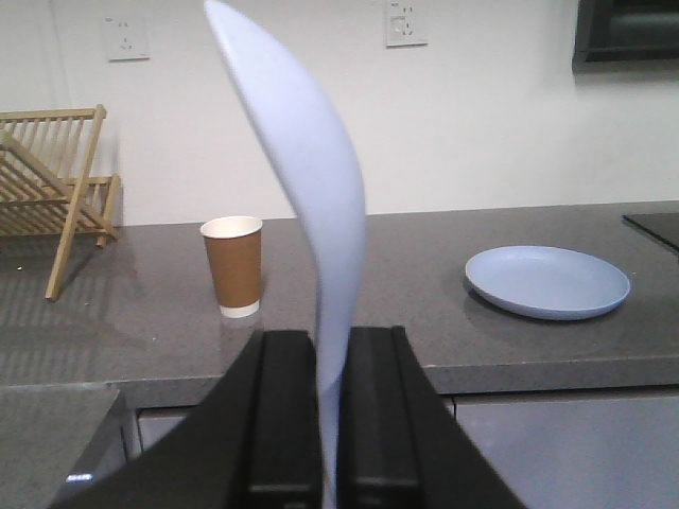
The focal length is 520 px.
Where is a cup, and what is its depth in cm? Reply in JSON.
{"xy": [231, 238], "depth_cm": 70.8}
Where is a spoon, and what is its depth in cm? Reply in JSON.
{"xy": [298, 126], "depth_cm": 10.1}
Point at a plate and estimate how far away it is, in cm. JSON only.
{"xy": [538, 281], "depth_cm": 80.7}
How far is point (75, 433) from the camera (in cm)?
56.9
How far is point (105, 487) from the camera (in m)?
0.067
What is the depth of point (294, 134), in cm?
10.0
